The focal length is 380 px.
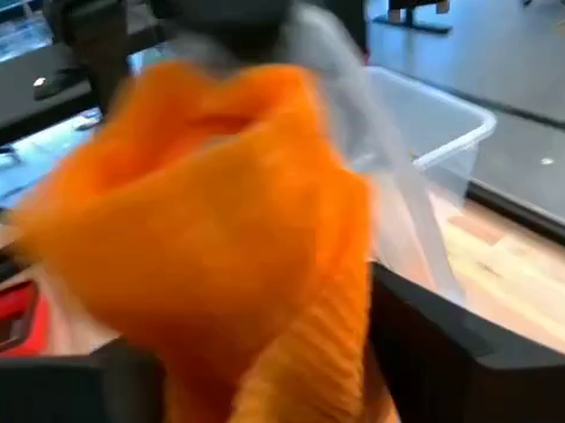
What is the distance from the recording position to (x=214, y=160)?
60mm

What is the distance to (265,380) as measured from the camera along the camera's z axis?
64mm

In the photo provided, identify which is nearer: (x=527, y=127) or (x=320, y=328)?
(x=320, y=328)

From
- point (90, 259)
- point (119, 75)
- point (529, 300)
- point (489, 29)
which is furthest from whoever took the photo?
point (489, 29)

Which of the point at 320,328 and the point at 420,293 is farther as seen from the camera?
the point at 420,293

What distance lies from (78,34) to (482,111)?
484 mm

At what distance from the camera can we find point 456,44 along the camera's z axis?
2734 mm

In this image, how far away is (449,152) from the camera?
42.5 cm

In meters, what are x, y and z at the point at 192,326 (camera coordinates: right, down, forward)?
(-0.015, 0.019, 0.061)

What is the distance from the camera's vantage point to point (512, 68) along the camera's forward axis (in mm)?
2340

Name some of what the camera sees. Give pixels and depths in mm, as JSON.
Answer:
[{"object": "orange bandage", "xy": [225, 200], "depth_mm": 61}]

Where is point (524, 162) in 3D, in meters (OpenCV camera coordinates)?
(1.078, -0.218, 1.747)

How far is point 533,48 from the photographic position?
8.076ft

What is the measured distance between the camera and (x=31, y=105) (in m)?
0.861

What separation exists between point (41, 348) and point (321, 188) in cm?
59.5

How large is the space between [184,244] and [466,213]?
0.562 m

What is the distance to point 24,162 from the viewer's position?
2.531m

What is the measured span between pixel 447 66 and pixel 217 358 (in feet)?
9.364
